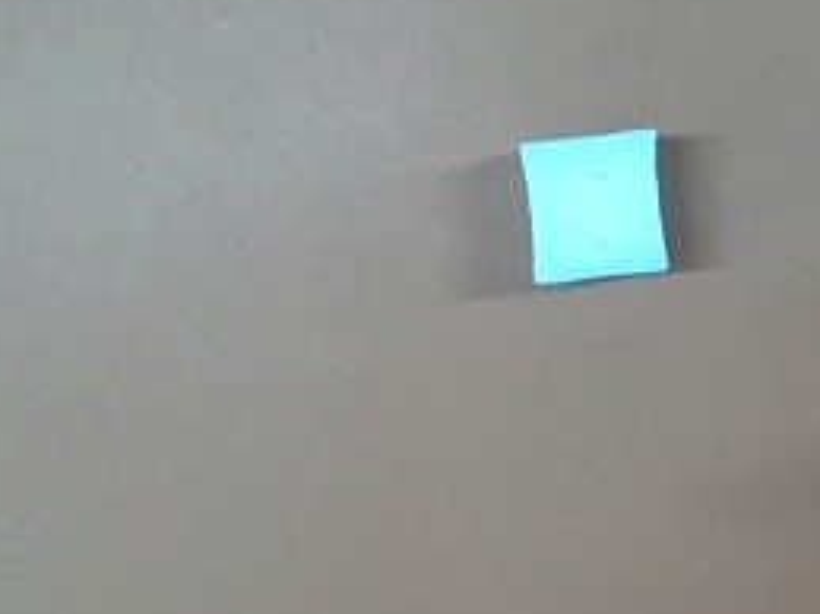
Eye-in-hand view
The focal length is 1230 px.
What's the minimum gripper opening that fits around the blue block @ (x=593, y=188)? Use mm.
57mm
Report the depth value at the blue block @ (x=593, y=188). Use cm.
53.7cm
